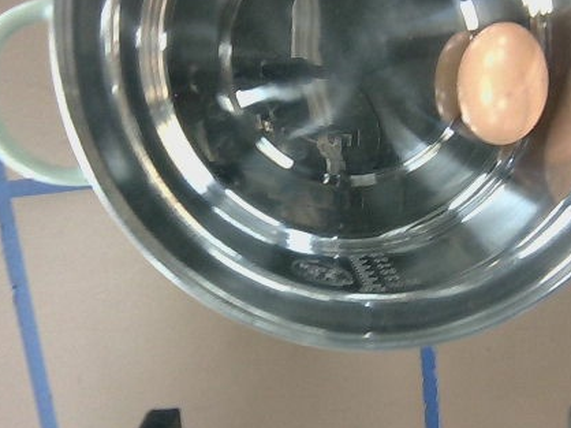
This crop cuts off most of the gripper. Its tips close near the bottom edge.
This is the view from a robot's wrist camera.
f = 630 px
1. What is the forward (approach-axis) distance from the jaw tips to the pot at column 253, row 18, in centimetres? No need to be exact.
Around 16 centimetres
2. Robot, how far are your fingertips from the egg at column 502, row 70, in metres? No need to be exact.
Around 0.19 metres
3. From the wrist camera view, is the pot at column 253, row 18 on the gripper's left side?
Yep
